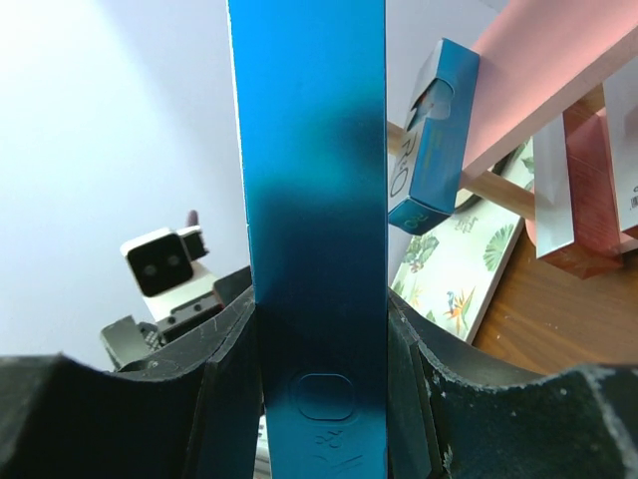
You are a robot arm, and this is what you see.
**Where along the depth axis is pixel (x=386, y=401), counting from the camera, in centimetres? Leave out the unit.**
12.1

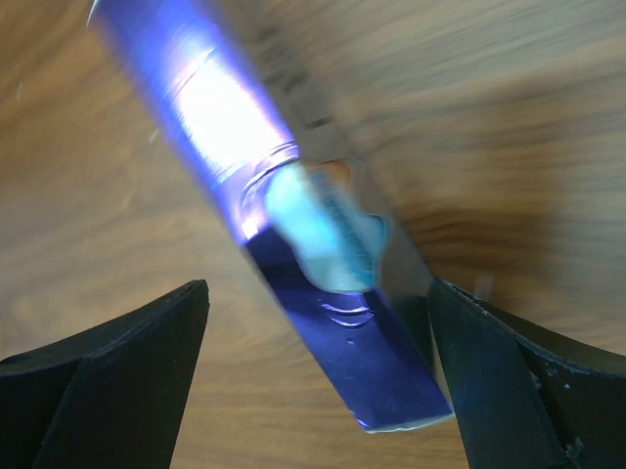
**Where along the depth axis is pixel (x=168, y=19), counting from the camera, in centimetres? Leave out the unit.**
11.9

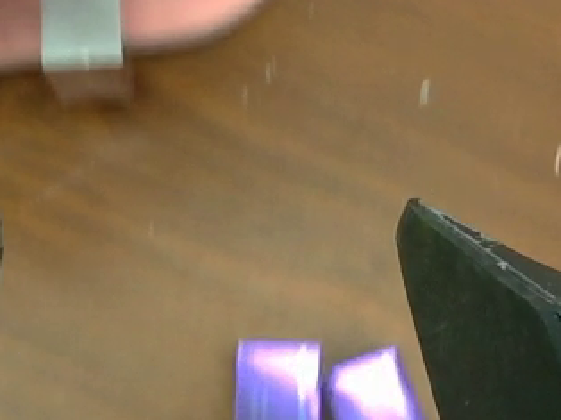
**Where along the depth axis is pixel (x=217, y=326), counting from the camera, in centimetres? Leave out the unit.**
39.2

